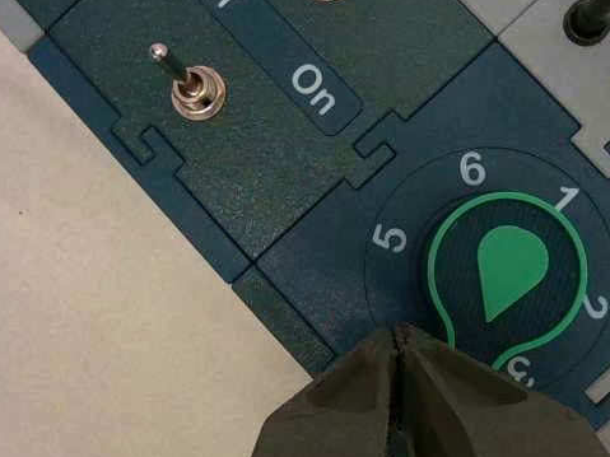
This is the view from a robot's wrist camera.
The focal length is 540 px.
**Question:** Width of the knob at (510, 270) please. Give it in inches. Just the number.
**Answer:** 1.6

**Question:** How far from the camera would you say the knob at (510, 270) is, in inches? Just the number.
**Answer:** 5.4

